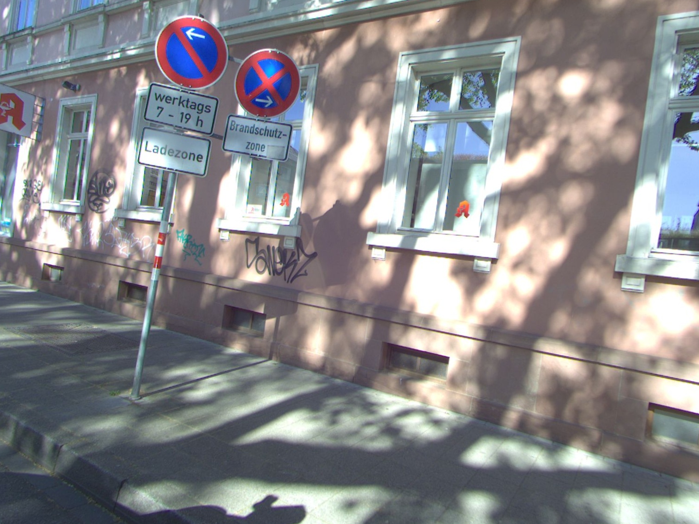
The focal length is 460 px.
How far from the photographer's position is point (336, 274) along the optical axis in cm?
542

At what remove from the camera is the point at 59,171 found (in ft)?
30.5

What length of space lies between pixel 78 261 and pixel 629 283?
8.55 m

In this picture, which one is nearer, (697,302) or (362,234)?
(697,302)

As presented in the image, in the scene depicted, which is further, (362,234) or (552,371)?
(362,234)

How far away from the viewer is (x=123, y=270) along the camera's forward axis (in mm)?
7614

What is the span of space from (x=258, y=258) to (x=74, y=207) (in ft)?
15.0

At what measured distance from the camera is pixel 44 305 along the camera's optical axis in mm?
7856

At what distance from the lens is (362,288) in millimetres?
5207

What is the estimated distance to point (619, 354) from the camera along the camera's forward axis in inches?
146

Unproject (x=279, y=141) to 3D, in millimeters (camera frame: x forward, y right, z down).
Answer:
(3971, -590, -989)

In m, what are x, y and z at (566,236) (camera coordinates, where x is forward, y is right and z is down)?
(4.10, 1.98, -0.22)

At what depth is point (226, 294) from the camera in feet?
20.6

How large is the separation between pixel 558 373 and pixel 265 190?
4.73m

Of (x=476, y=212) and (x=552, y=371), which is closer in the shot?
(x=552, y=371)

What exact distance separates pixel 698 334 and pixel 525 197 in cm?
178

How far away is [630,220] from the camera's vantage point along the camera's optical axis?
3.83 metres

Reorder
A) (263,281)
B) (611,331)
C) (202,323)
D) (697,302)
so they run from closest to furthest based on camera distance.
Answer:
(697,302)
(611,331)
(263,281)
(202,323)

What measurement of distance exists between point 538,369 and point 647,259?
1276 mm

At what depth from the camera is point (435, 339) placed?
15.1ft

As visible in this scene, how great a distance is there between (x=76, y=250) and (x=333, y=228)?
5590mm

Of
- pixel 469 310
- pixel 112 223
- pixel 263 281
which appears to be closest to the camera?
pixel 469 310

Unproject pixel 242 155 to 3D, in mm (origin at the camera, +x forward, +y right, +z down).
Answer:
(3984, -904, -870)
